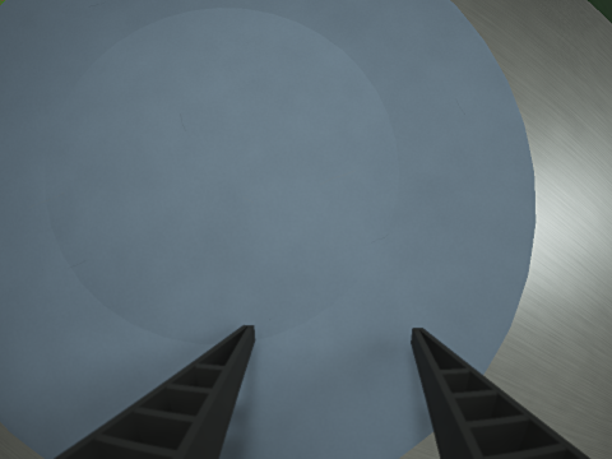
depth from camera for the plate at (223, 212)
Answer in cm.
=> 12.7 cm.
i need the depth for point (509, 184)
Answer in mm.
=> 129 mm.
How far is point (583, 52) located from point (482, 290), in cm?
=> 19.8 cm.
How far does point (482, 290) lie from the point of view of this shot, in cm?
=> 12.1 cm.
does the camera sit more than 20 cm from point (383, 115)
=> No.
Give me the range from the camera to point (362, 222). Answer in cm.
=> 13.4 cm.
